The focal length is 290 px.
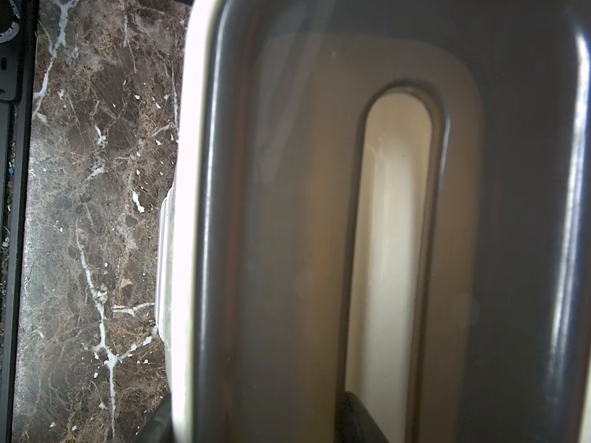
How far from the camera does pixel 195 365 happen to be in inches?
2.51

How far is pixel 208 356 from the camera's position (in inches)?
2.58

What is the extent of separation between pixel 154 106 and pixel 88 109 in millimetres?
94

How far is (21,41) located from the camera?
1.183 ft

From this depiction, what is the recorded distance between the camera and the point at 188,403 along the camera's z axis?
0.208 ft

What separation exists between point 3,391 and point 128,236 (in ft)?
0.776

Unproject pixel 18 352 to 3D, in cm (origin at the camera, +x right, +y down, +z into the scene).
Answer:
(-36.0, 15.8, 32.0)

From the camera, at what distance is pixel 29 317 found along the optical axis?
1.083 feet

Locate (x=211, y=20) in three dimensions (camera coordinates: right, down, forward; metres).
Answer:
(-0.018, -0.040, 0.063)

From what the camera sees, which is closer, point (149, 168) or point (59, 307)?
point (59, 307)

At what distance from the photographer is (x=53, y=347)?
33.9 centimetres

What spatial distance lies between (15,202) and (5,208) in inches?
0.58

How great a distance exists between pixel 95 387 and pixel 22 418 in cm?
8.7

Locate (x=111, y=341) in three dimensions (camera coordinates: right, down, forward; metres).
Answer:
(-0.265, 0.161, 0.374)

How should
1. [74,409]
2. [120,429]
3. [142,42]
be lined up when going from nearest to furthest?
[74,409] < [120,429] < [142,42]

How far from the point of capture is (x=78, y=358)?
35.2 centimetres

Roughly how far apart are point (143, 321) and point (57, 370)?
0.396ft

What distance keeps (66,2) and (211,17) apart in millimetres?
528

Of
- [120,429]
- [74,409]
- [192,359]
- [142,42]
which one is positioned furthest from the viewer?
[142,42]

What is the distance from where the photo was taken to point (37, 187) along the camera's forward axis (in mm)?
353

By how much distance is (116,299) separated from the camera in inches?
15.11

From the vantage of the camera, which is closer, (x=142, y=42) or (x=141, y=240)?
(x=141, y=240)

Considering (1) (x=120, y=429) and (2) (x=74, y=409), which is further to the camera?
(1) (x=120, y=429)
